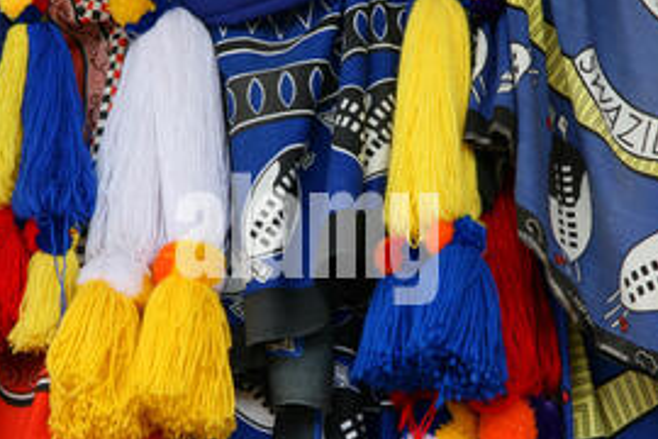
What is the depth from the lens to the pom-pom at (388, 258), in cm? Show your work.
Opposite edges: (386, 235), (386, 276)
Real size across the line of sight ~ 6.0 cm
Size in the image = 276 - 235 = 41 px
Focal length ~ 1870 px
Distance from the camera = focal length * real size / size in the image = 1870 * 6.0 / 41 = 273.7 cm
